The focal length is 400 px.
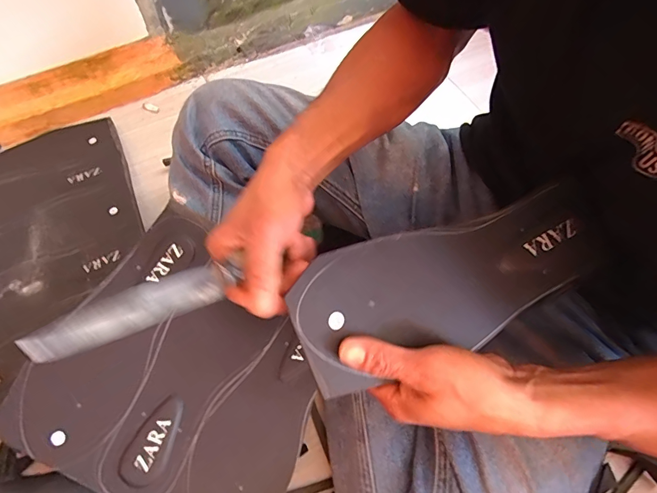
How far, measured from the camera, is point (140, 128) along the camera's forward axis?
0.65 meters

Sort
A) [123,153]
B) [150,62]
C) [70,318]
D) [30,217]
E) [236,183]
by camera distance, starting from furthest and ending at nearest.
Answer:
[150,62] → [123,153] → [30,217] → [236,183] → [70,318]

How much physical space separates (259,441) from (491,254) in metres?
0.28

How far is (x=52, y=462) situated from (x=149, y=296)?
0.24 metres

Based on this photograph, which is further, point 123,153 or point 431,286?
point 123,153

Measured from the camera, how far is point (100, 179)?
1.885 ft

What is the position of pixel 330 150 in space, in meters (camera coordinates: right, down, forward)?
(0.002, -0.082, 0.340)

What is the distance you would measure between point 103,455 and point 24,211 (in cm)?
36.7

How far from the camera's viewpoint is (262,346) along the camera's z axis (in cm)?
41.4

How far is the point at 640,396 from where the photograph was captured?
25.4 centimetres

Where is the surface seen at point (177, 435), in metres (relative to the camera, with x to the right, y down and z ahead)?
(-0.144, 0.180, 0.382)

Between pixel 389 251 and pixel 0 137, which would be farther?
pixel 0 137

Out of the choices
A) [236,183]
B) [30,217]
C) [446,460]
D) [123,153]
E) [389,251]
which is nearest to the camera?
[389,251]

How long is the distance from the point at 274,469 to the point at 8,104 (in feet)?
2.22

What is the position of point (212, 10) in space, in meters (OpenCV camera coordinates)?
(-0.201, -0.411, 0.700)

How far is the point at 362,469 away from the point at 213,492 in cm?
14.1

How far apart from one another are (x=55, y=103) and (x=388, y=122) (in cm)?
58.1

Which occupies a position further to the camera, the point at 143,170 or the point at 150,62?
the point at 150,62

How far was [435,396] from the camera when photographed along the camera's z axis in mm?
249

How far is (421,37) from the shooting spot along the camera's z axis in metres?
0.36

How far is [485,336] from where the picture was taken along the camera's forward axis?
29.1cm

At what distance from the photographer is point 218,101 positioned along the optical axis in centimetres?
43.5

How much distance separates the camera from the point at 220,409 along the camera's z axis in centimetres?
39.5
